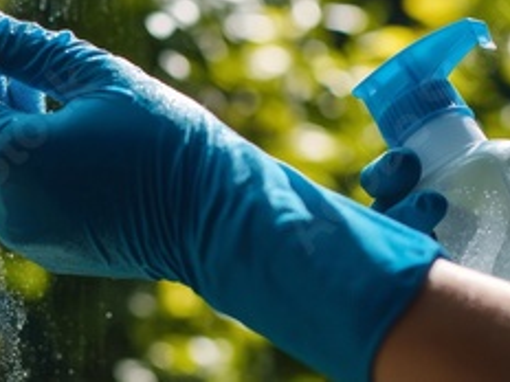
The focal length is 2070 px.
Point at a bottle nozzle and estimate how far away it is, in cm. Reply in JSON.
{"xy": [420, 80], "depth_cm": 121.3}
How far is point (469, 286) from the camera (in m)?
1.007
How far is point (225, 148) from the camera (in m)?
1.125
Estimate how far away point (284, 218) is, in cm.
107.1
